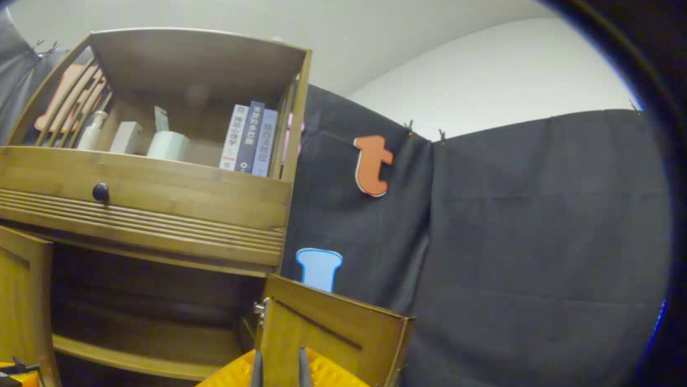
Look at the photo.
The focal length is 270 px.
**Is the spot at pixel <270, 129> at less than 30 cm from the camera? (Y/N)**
N.

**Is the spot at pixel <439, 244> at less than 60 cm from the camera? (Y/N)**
N.

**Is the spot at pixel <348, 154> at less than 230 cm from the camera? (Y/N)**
Y.

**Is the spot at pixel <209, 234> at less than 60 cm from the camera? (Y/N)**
Y.

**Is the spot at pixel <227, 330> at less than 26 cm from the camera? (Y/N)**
N.

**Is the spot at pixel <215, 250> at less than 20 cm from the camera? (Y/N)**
N.

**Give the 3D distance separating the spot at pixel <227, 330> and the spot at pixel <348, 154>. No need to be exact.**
79 cm.

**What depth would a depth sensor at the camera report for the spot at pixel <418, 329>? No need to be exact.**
80 cm.

